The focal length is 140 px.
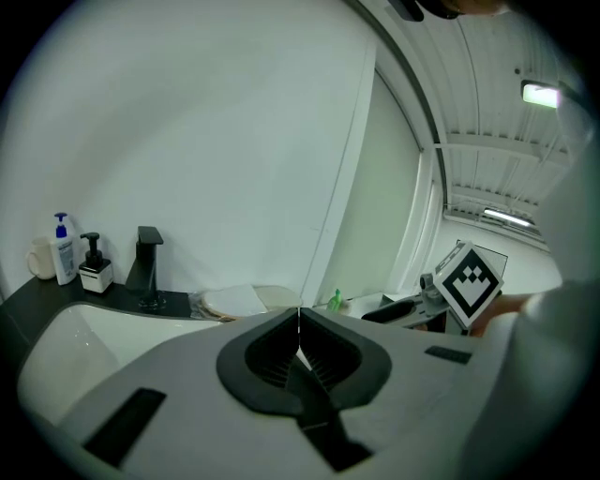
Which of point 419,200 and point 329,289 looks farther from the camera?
point 419,200

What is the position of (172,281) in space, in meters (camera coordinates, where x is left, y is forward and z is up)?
(0.346, 0.300, -0.116)

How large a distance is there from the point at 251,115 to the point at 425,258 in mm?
3311

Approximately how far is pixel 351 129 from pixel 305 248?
1.747 ft

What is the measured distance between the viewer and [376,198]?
1018 mm

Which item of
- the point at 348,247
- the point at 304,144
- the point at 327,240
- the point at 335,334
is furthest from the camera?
the point at 348,247

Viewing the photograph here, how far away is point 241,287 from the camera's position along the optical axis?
0.398m

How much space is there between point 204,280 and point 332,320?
403 mm

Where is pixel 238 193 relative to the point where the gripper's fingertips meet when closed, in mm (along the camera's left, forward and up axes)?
(171, 237, 175)

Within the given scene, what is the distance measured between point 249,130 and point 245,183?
14.6 cm

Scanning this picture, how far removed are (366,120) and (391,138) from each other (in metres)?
0.760

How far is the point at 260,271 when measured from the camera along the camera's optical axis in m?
0.441

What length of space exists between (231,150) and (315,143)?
0.901ft

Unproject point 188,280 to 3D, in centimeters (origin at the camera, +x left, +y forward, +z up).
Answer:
(30.9, 32.6, -11.6)

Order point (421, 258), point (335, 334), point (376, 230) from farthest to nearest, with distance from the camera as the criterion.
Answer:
point (421, 258)
point (376, 230)
point (335, 334)

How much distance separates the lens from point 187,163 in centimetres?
26.0

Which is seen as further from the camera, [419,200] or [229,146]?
[419,200]

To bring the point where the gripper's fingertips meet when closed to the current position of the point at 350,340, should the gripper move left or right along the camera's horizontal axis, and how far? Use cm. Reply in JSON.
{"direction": "right", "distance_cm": 1.7}

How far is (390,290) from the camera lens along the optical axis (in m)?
1.633

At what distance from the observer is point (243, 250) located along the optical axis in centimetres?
39.5

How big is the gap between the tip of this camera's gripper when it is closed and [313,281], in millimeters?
493

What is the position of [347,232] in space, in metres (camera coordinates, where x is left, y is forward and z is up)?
(-0.313, 0.910, 0.048)

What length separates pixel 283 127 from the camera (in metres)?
0.355

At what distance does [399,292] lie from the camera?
1.690 meters

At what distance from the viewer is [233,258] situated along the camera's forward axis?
1.264 feet

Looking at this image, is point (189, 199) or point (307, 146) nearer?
point (189, 199)

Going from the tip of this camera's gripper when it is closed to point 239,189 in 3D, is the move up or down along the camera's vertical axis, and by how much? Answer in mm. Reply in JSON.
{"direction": "up", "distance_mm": 185}
